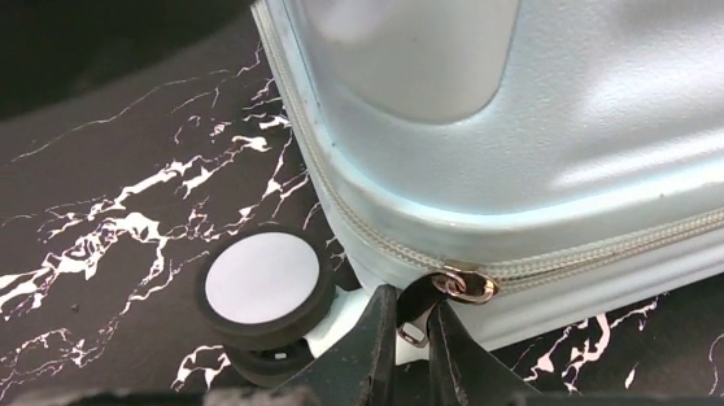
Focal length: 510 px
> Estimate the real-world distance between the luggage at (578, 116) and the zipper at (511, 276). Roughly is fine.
5 centimetres
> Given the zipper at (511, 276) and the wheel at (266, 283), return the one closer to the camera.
The zipper
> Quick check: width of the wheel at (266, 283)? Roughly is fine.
5 centimetres
